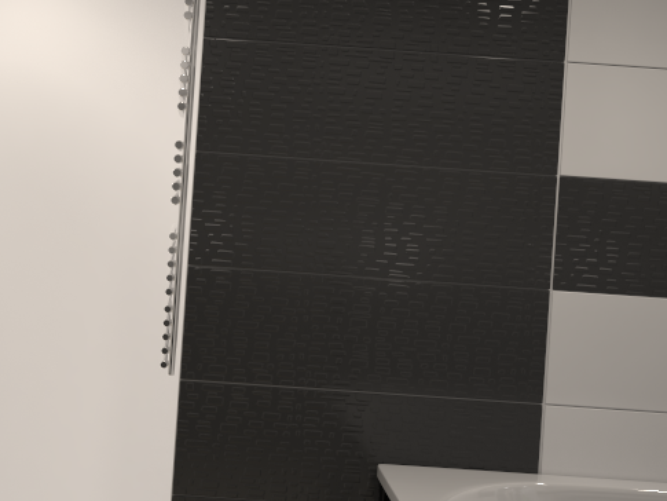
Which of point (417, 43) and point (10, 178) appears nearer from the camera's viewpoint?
point (417, 43)

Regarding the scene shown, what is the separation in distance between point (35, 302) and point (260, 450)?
1402mm

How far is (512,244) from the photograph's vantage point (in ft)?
10.0

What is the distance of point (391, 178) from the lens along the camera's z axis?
302 centimetres

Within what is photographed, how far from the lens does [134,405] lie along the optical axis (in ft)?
13.7

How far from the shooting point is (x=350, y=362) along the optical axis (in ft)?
9.96

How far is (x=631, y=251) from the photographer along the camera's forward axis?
3096mm

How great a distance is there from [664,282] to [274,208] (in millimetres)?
975

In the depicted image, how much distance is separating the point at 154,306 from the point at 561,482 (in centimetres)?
164

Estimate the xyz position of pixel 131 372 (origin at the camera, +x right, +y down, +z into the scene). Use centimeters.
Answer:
(-69, 42, 417)

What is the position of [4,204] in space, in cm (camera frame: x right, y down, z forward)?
(-112, -15, 408)

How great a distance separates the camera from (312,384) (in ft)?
9.94

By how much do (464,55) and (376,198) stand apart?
0.41 meters

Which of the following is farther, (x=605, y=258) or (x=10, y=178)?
(x=10, y=178)

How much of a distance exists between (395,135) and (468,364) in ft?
1.92

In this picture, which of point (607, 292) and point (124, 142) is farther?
point (124, 142)

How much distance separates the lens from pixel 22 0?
4036mm

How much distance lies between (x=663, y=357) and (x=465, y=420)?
51 cm

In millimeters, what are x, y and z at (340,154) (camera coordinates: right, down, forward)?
(16, -235, 2999)

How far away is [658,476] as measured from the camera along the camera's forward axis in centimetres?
314

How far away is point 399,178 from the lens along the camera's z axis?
302 cm
